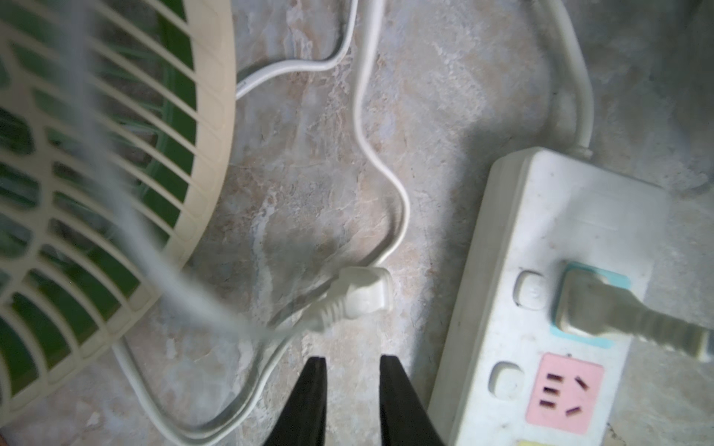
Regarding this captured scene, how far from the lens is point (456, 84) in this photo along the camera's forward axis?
5.29 inches

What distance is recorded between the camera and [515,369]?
4.52 inches

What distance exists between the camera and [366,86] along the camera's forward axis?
0.13 metres

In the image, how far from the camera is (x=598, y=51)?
0.14 m

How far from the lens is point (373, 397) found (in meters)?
0.14

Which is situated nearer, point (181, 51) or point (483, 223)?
point (181, 51)

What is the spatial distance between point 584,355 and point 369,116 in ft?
0.50

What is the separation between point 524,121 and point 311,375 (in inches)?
6.25

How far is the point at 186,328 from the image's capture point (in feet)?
0.43

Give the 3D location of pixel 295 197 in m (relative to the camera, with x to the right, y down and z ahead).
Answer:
(-0.030, -0.014, 0.131)

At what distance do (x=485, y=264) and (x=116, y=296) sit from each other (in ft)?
0.51

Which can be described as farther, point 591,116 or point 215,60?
point 591,116

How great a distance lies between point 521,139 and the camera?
0.14 m

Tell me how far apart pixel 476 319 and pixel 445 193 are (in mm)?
62

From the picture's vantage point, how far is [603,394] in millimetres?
122

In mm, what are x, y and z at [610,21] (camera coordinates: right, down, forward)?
(144, -107, 140)

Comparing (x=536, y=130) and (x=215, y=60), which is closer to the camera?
(x=215, y=60)
